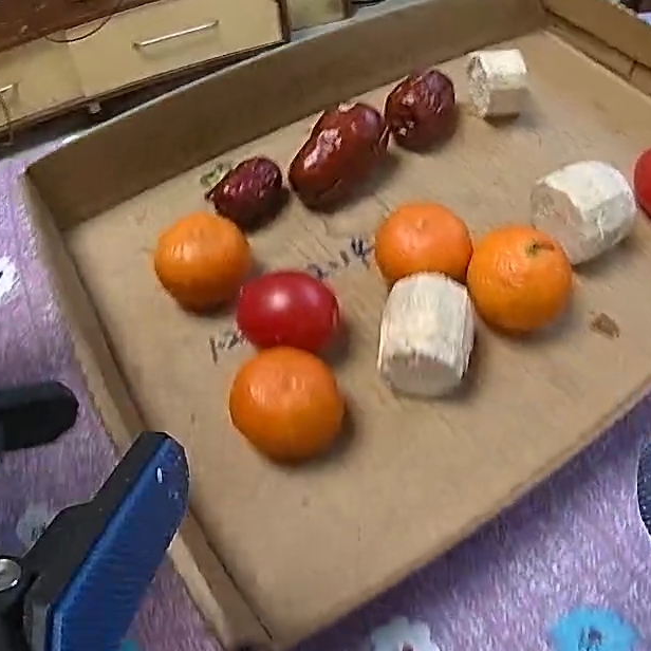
### To bring the shallow cardboard tray at 277,553 over to the orange at 283,401, does the robot need to move it down or up in the image?
up

### Is the orange at 283,401 narrow enough to fit in the gripper, which opens to 0.067 m? Answer yes or no.
Yes

